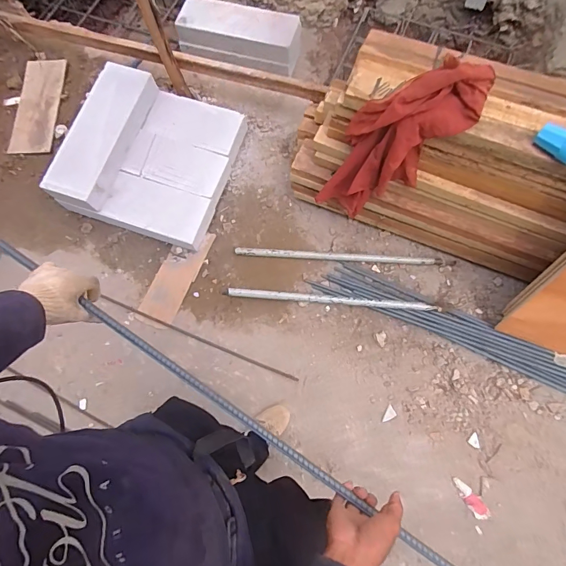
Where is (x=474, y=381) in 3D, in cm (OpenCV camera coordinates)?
(69.7, 36.1, 138.0)

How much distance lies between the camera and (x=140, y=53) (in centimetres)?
171.5

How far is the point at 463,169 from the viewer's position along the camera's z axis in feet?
3.829

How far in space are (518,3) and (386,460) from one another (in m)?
2.551

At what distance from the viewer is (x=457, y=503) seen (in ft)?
4.049

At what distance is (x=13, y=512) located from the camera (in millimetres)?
206

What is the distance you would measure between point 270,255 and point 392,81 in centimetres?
75.0

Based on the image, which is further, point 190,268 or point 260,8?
point 260,8

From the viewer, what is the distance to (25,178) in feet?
6.049

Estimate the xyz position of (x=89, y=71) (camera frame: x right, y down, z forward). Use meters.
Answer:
(-1.038, -1.136, 2.032)

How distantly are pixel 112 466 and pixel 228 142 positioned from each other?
4.986ft

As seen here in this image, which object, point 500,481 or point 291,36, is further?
point 291,36

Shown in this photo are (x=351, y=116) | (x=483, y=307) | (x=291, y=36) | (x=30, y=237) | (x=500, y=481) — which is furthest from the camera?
(x=291, y=36)

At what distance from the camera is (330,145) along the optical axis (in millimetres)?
1290

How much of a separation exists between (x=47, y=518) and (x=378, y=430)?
1.251m

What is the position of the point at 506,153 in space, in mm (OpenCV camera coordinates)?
(622, -360, 1051)

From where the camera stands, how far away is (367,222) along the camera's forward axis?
1.566 meters

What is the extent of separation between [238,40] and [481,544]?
7.793 ft

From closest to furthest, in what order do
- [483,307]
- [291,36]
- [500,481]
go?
[500,481]
[483,307]
[291,36]

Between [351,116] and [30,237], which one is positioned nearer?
[351,116]

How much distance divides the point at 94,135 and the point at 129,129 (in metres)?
0.165

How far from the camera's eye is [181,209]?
5.068 feet

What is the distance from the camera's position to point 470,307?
1469 millimetres
